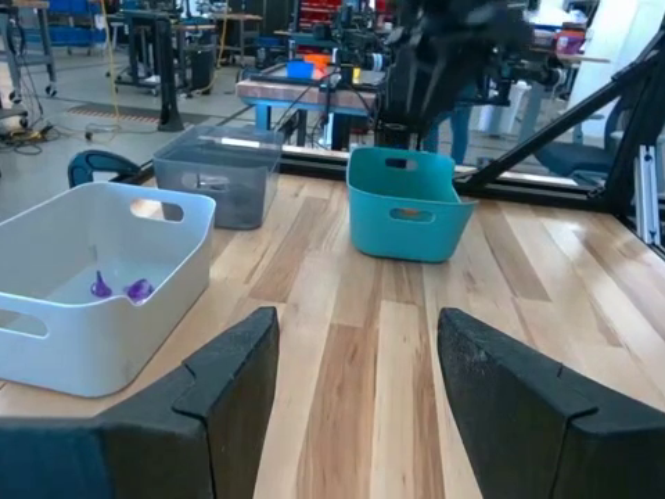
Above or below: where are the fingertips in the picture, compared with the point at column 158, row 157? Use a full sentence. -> The fingertips appear below the point at column 158, row 157 in the picture.
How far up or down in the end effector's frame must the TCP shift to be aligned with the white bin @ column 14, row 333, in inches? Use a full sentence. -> For the arm to point straight at the white bin @ column 14, row 333, its up/down shift in the gripper's frame is 3.5in down.
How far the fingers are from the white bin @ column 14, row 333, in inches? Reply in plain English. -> Straight-line range from the fingertips to the white bin @ column 14, row 333: 10.6in.
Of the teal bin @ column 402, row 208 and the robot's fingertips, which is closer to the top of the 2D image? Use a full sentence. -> The teal bin @ column 402, row 208 is nearer the top of the 2D image than the robot's fingertips.
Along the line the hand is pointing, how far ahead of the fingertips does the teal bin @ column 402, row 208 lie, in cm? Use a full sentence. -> Counting only the direction the gripper points, the teal bin @ column 402, row 208 is ahead of the jaw tips by 37.8cm.
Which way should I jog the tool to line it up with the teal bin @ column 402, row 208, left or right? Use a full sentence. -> To center on the teal bin @ column 402, row 208, the arm must translate right.
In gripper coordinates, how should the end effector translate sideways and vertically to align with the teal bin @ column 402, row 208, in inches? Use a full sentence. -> In the gripper frame, pointing the fingers straight at the teal bin @ column 402, row 208 calls for a shift of 3.0in right and 2.6in down.
